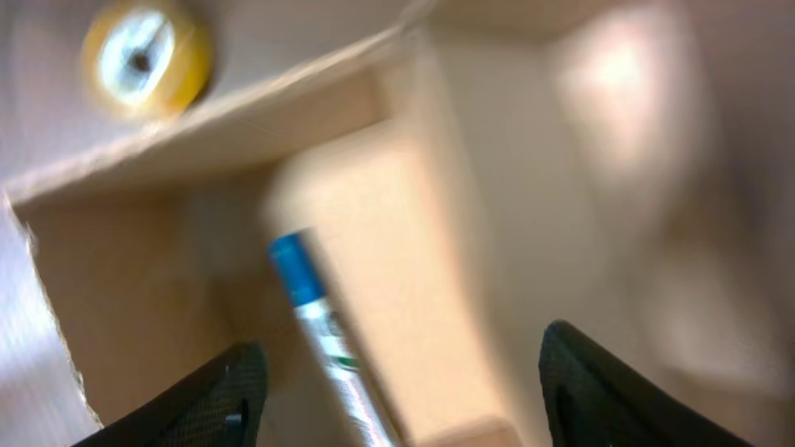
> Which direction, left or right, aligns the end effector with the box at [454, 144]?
Right.
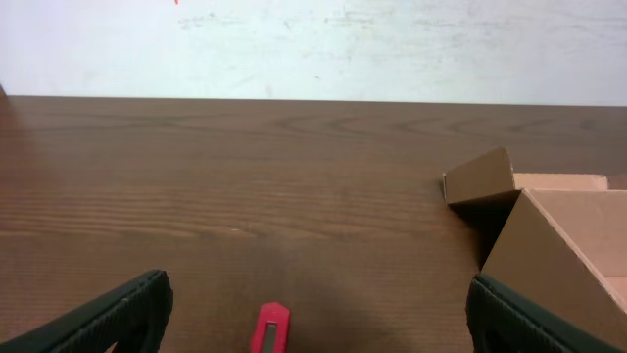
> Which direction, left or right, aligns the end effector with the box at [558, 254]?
Right.
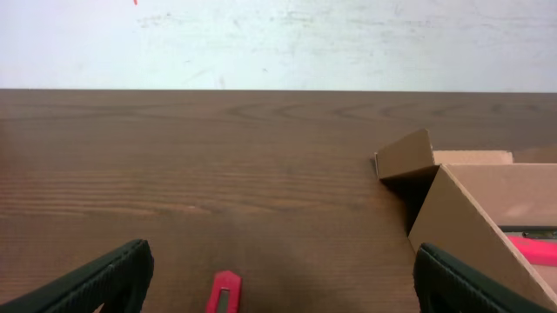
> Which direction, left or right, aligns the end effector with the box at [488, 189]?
Right.
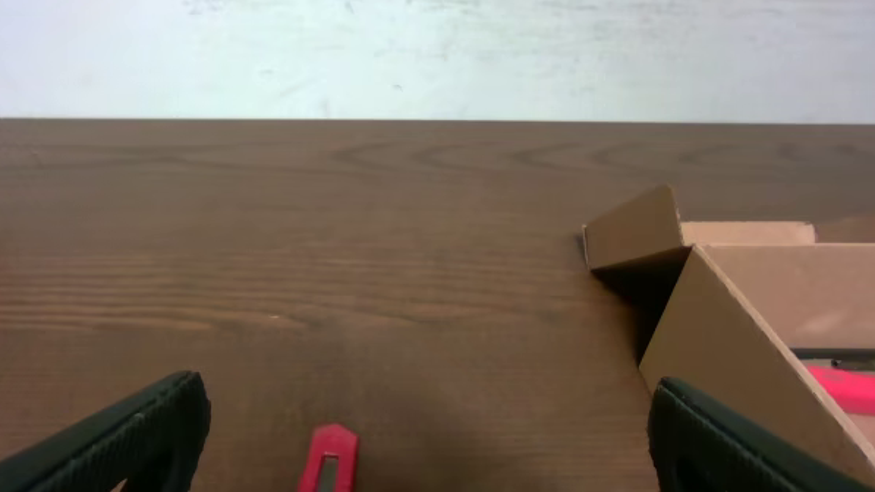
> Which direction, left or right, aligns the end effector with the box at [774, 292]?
Right.
